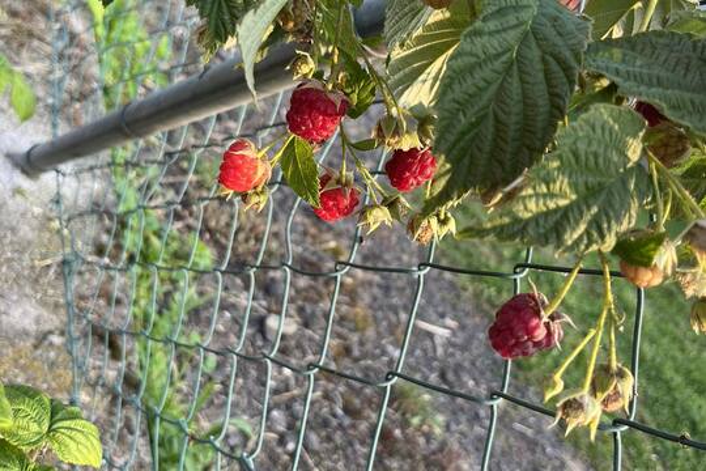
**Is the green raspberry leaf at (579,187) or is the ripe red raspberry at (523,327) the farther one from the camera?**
ripe red raspberry

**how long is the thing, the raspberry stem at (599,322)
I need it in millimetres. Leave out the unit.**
40

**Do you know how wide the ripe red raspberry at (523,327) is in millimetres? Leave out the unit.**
18

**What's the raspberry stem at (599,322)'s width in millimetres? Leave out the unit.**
2

